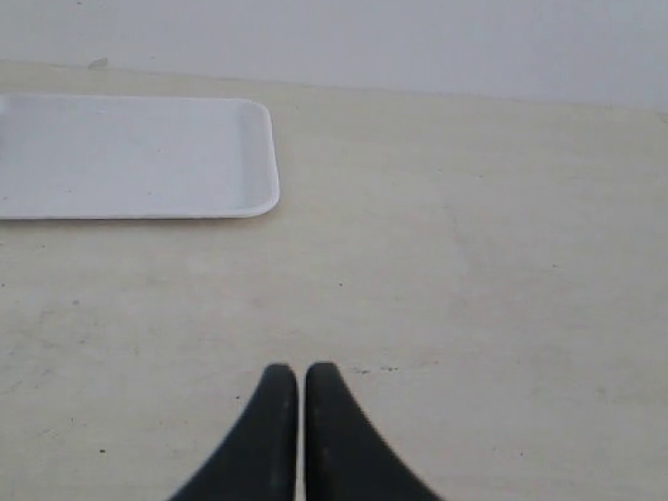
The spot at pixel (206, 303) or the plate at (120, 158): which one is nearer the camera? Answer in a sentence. The spot at pixel (206, 303) is the nearer one.
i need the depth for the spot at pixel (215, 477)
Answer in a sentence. It's about 79 mm away.
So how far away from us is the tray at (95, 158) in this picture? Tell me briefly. Estimated at 506 mm.
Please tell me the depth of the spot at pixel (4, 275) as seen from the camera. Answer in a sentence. It's about 384 mm away.
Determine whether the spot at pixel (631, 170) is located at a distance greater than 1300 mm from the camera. No.
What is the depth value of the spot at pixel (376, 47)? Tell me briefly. Approximately 647 mm.
